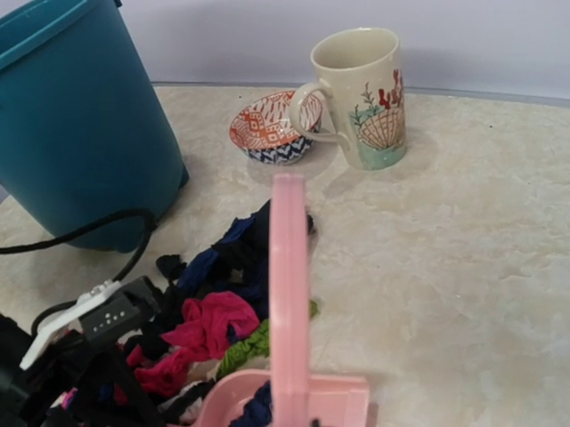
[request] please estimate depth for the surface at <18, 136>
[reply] 15.4 in
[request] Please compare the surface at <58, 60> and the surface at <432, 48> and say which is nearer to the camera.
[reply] The surface at <58, 60>
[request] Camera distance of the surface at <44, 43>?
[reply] 13.9 in
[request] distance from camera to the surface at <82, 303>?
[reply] 10.1 in
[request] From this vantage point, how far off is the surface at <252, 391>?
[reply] 13.8 in
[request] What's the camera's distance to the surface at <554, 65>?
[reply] 19.6 in
